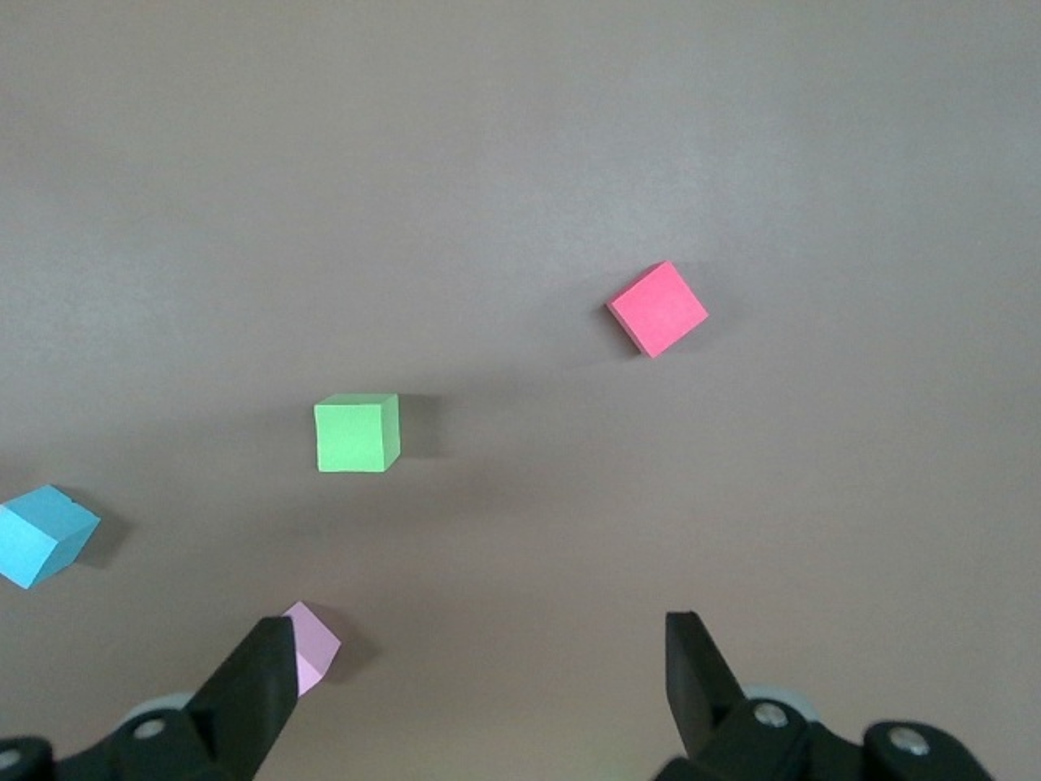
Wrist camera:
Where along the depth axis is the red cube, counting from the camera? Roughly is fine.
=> About 52 centimeters
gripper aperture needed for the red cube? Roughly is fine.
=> About 6 centimeters
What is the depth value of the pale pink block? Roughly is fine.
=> About 59 centimeters
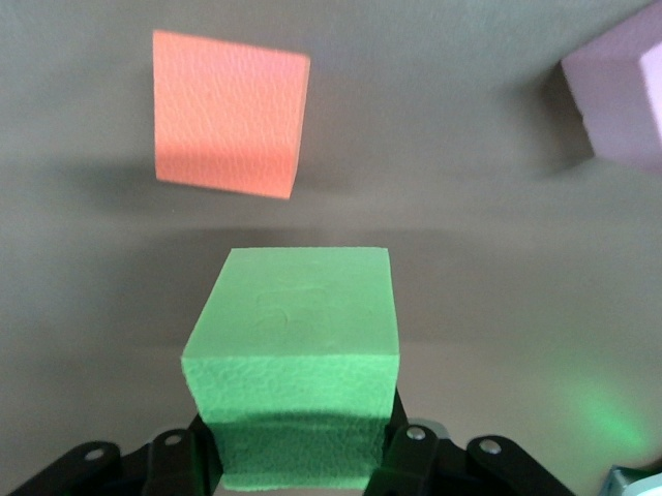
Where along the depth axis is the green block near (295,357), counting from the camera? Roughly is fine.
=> About 11 centimeters
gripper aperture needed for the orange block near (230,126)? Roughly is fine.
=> About 6 centimeters
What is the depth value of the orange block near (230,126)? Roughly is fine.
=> About 16 centimeters
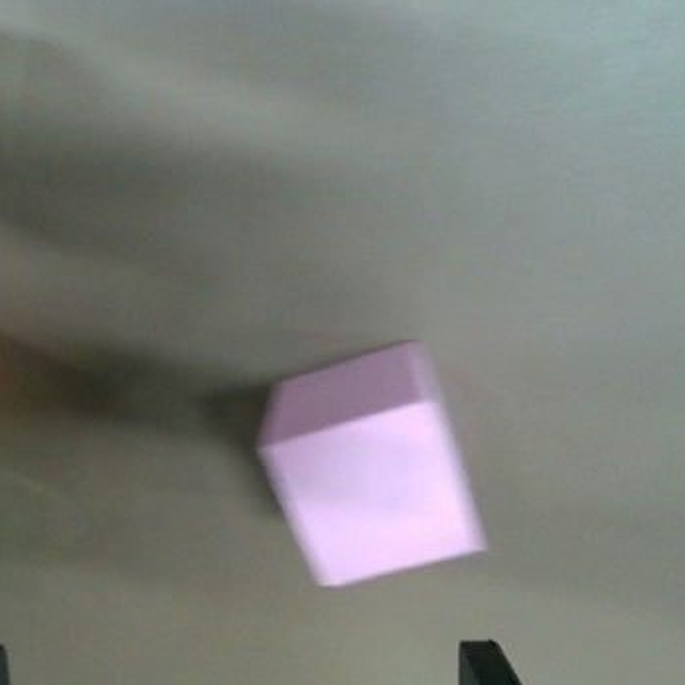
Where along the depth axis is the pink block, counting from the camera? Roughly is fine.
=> About 26 centimeters
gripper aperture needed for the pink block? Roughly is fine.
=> About 6 centimeters
